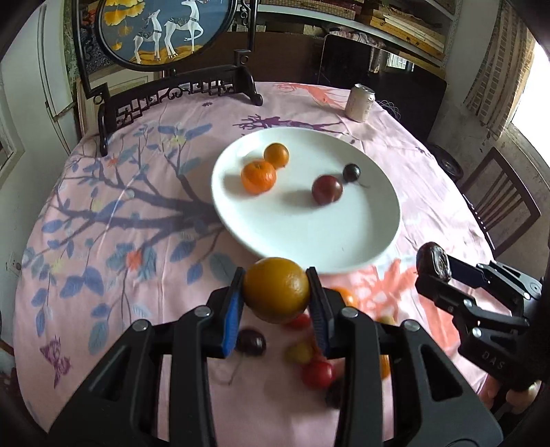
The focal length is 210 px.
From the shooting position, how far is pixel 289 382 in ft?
0.50

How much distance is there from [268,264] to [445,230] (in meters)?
0.35

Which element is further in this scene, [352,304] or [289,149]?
[289,149]

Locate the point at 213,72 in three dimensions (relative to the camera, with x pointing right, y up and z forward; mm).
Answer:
(-143, 341, 393)

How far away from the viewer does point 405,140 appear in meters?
0.43

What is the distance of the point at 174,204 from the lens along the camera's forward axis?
257mm

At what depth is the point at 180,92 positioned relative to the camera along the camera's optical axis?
0.39 meters

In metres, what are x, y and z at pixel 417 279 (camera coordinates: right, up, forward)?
(0.110, -0.047, 0.132)

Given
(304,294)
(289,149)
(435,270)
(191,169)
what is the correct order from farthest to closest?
1. (289,149)
2. (191,169)
3. (435,270)
4. (304,294)

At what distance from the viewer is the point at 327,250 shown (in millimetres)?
235

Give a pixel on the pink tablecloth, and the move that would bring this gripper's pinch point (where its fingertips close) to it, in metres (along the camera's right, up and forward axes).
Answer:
[137, 220], offset (-0.181, 0.032, 0.105)

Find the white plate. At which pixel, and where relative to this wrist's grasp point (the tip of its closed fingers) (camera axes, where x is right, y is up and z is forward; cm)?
[309,237], offset (4.0, 1.3, 11.3)

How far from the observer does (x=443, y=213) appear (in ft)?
0.99

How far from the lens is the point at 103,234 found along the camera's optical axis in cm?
21.5

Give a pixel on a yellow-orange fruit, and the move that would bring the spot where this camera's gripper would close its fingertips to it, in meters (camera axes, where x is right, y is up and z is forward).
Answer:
(276, 294), offset (0.001, -0.002, -0.035)

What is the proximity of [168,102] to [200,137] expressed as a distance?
23.0 centimetres

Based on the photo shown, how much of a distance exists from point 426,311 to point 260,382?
216 millimetres

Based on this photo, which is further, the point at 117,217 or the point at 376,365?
the point at 117,217

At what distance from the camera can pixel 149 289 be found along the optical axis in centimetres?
18.6

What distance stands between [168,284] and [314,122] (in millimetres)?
411
